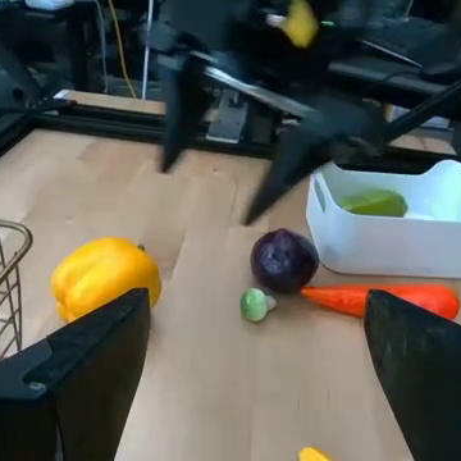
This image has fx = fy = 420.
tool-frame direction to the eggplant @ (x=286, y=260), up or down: Down
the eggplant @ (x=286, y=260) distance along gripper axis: 267 mm
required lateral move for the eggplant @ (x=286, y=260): Right
